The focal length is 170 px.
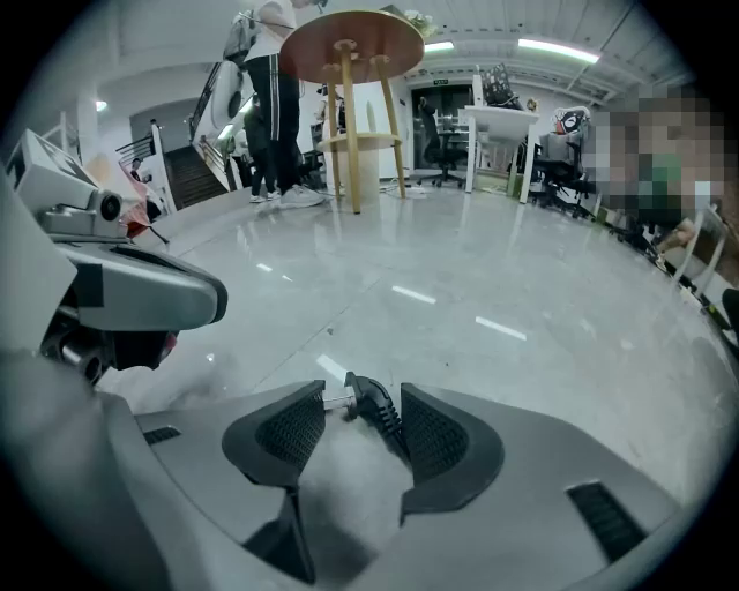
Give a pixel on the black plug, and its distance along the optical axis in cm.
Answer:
(372,403), 9.6 cm

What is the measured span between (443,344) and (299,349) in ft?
0.418

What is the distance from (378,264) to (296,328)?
152 millimetres

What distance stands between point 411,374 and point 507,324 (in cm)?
11.6

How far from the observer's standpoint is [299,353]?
14.4cm

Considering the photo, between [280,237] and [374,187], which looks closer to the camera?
[280,237]

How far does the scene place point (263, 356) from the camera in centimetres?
14.3

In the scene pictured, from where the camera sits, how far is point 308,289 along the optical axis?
22.2 cm

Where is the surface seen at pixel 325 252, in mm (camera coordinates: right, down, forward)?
(-76, -86, 316)

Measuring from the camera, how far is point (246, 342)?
0.512 ft

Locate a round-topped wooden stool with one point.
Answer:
(352, 47)

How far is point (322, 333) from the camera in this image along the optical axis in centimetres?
16.2

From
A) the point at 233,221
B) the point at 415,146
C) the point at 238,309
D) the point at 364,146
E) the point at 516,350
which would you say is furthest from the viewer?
the point at 415,146

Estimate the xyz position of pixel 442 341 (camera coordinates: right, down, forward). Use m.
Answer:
(0.068, 0.038, 0.144)

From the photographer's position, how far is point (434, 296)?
7.58 inches

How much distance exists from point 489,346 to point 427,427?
0.105 m

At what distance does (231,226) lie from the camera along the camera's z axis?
2.529ft

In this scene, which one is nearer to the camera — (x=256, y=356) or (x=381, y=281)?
(x=256, y=356)

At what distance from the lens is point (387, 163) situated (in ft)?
10.302
